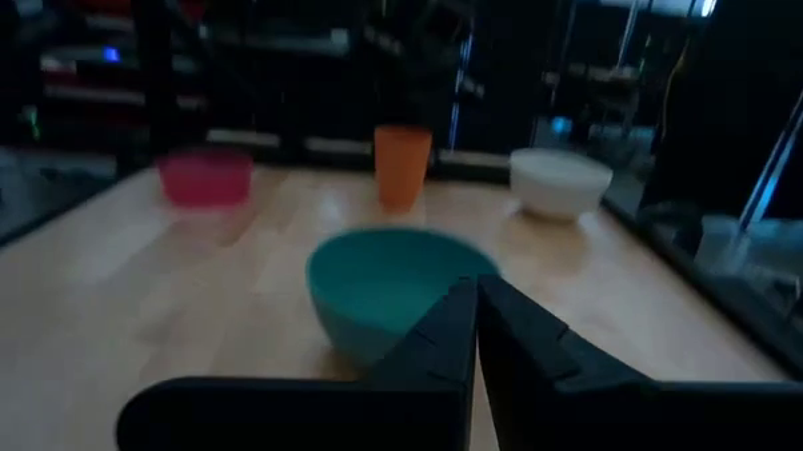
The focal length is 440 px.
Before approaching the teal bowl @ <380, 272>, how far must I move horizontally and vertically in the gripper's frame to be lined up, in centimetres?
You'd move 5.1 centimetres left and 11.4 centimetres down.
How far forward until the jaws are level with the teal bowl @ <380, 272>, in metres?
Still 0.224 metres.
